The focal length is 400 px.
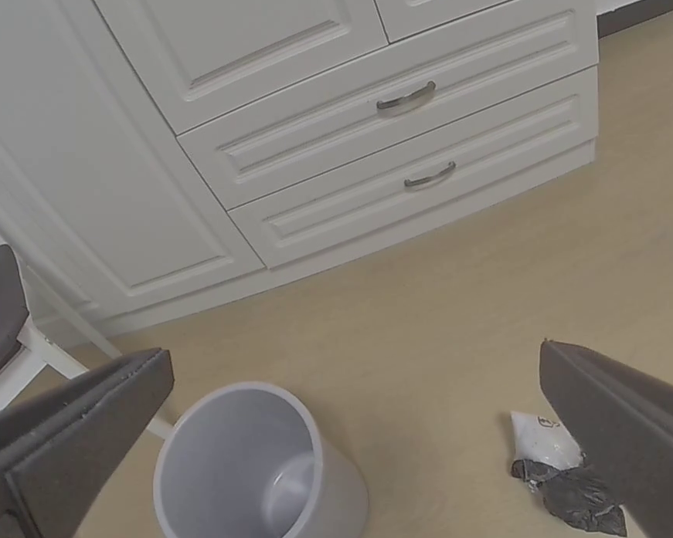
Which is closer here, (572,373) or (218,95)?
(572,373)

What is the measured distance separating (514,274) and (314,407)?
450 millimetres

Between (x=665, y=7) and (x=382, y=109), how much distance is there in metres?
1.39

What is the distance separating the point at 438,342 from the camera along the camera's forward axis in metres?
0.73

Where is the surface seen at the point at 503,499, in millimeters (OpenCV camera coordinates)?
(229, 341, 538)

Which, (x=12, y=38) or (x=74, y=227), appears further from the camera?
(x=74, y=227)

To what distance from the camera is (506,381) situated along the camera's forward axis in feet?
2.10

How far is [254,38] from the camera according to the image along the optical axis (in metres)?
0.54

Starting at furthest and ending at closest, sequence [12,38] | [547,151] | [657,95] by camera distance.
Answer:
[657,95], [547,151], [12,38]

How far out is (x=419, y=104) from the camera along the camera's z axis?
64.8 cm

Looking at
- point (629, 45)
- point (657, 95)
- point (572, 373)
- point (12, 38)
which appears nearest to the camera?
point (572, 373)

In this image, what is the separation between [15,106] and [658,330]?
1.16m

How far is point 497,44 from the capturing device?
1.903 ft

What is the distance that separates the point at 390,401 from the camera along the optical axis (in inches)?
27.68

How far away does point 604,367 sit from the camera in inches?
3.03

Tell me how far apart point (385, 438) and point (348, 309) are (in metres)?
0.28

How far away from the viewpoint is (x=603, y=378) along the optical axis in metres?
0.07

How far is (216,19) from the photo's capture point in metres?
0.51

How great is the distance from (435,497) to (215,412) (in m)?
0.34

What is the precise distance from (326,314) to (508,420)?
416 millimetres

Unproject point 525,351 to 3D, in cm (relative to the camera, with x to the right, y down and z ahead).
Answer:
(31.4, 15.1, 65.8)

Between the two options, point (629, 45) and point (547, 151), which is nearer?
point (547, 151)

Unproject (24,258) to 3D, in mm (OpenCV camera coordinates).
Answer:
(-728, 17, 815)
